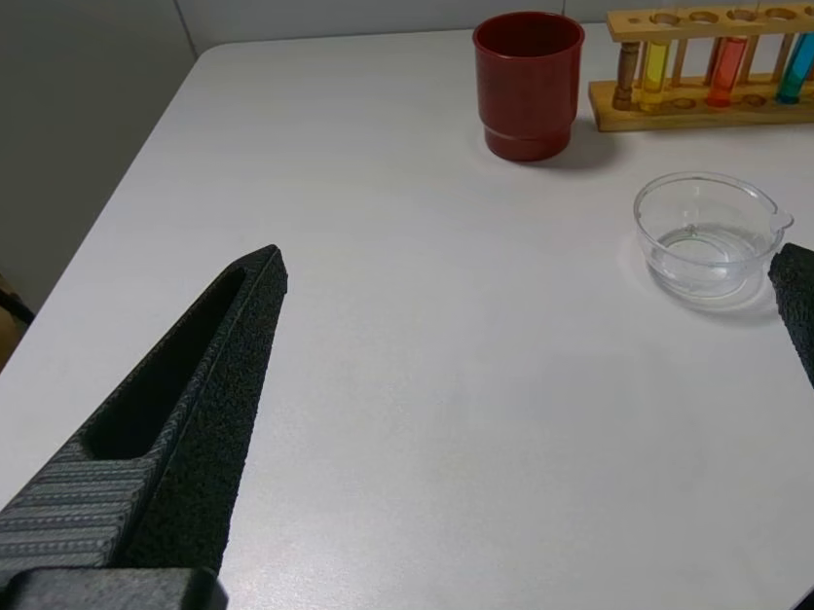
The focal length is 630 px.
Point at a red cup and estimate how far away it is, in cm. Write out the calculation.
Location: (526, 41)
Edges: (528, 12), (528, 161)
Span in the image = 161 - 12 = 149 px
Real span ≈ 11.3 cm
Distance = focal length * real span / span in the image = 630 * 11.3 / 149 = 47.8 cm
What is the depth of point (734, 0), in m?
0.648
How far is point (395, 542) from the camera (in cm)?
28.1
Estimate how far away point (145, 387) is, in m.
0.085
